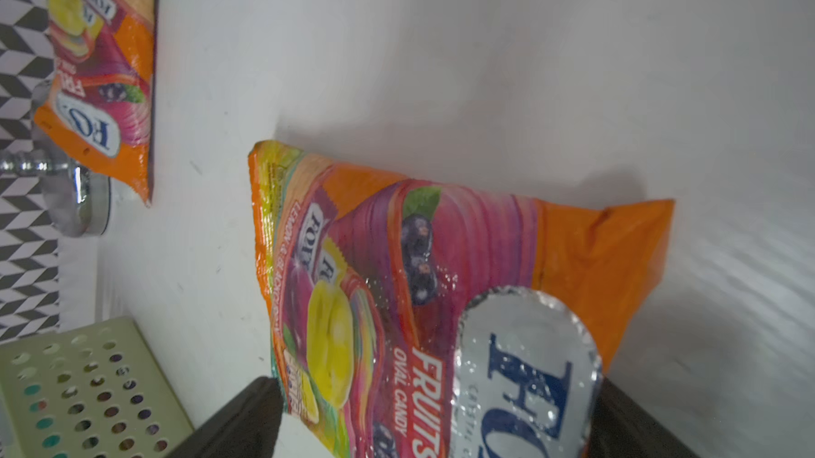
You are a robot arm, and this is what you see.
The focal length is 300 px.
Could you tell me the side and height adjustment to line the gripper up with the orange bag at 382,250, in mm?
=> Left 11mm, up 40mm
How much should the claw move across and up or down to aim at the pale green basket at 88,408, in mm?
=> Left 239mm, down 133mm
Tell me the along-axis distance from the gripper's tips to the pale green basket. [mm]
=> 76mm
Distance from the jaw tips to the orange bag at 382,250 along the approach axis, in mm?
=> 10mm
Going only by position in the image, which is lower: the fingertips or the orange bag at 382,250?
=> The fingertips
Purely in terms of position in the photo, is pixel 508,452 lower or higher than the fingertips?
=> Lower
